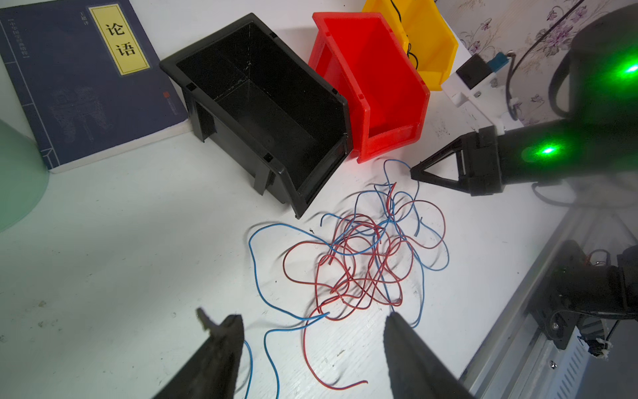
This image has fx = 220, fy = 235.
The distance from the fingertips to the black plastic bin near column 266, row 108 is 27cm.
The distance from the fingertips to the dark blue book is 30cm.
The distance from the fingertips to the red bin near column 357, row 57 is 39cm.
